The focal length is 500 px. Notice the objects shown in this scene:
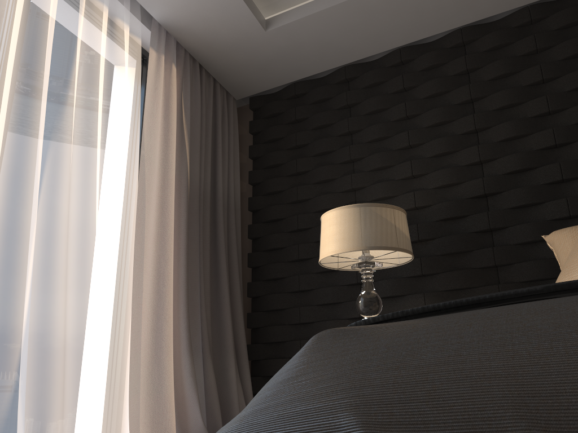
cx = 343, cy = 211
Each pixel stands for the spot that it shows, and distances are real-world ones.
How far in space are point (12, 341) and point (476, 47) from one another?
9.09 feet

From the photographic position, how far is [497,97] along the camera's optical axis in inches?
112

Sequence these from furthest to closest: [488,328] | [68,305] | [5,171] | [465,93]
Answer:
[465,93]
[68,305]
[5,171]
[488,328]

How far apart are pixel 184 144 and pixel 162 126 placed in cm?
16

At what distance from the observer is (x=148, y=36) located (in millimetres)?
3026

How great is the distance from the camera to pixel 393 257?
260 cm

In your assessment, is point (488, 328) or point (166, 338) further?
point (166, 338)

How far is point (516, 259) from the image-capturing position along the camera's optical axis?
2591 millimetres

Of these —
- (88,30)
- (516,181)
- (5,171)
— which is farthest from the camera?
(516,181)

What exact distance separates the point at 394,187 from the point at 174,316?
1.44 meters

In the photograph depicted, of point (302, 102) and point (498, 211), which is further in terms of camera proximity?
point (302, 102)

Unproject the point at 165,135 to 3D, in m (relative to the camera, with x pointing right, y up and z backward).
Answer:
(-1.02, 0.44, -2.84)

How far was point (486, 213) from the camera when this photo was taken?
2.70 m

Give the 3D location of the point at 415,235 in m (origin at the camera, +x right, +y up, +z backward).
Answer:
(0.41, -0.14, -2.85)

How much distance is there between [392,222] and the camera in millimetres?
2298

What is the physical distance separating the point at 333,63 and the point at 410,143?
84cm

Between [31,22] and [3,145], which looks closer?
[3,145]

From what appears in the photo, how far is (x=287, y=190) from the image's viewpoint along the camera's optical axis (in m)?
3.36

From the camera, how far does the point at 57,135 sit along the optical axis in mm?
2136

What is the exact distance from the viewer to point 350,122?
3.25 metres

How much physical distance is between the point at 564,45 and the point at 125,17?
7.86ft

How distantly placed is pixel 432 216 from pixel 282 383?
2.30 meters

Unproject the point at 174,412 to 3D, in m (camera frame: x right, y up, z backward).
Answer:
(-0.83, -0.98, -2.43)
